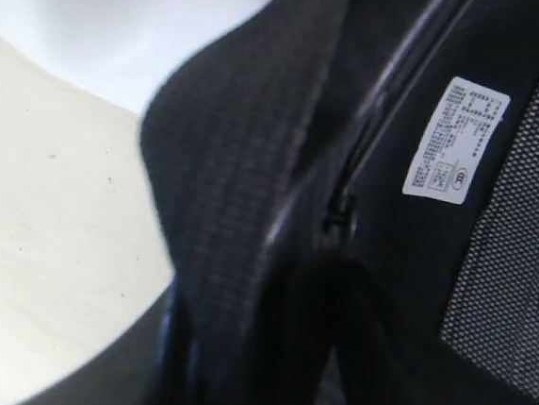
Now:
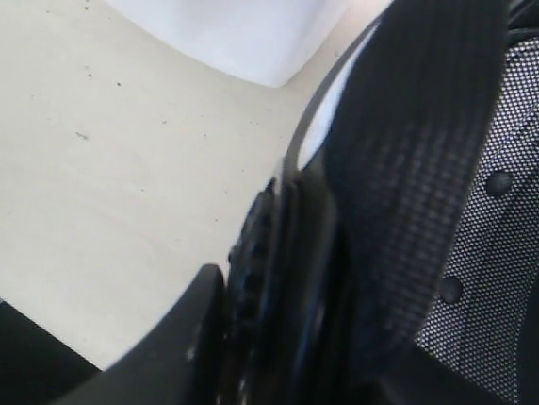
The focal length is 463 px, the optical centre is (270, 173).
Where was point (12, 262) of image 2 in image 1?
out of view
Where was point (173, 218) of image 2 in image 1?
[68, 291]
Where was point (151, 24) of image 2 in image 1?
[2, 27]
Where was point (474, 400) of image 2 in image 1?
on the gripper
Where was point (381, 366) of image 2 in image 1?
on the gripper
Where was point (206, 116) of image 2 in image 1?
[115, 149]
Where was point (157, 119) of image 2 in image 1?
[44, 148]
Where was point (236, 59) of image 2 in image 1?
[149, 89]
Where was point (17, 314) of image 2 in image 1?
out of view
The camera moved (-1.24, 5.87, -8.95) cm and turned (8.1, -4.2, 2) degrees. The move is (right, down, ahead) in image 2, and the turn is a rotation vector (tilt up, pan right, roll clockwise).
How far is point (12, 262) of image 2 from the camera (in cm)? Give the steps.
Match in image 1: out of view, so can't triangulate
Estimated depth ≈ 32.2 cm
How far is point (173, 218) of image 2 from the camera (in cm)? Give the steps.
Match in image 1: (68, 291)
Lens distortion: small
Without the rotation = (68, 291) rotated by (-8.1, 4.2, -2) degrees = (104, 366)
Parallax in y = 366 - 218 = 148 px
Pixels from centre = 366 - 173 = 193 px
Depth = (focal length × move down - pixels from centre × move ahead) / parallax = (463 × 5.87 - 193 × (-8.95)) / 148 = (2717.81 - (-1727.35)) / 148 = 4445.16 / 148 = 30.0 cm
